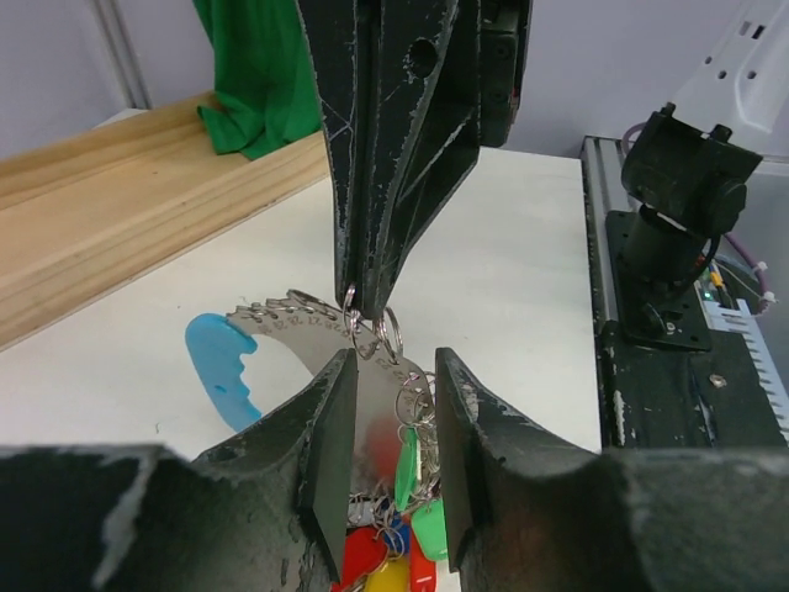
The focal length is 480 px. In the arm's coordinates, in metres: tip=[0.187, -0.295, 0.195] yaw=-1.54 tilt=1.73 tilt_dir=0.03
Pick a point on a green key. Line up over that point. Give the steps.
Green key: pixel (428, 524)
Going straight down, the gripper lands at: (401, 484)
Error right in the image ≈ 0.012 m
Error up in the image ≈ 0.008 m (measured parallel to the ground, though from here the point appears below the landing spot)
Image right, in the arm's axes = (cos(yaw), sin(yaw)) = (cos(-1.54), sin(-1.54)) = (0.031, -1.000)
Image up, in the arm's axes = (-sin(yaw), cos(yaw)) = (1.000, 0.031)
Move = error right × image right + error up × image up = 0.012 × (0.031, -1.000) + 0.008 × (1.000, 0.031) = (0.008, -0.012) m
Target = tip + move = (0.187, -0.295) + (0.008, -0.012) = (0.195, -0.307) m
Length of the move = √(0.008² + (-0.012)²) = 0.014 m
Lined up before moving (within 0.02 m)? 0.014 < 0.02, so yes
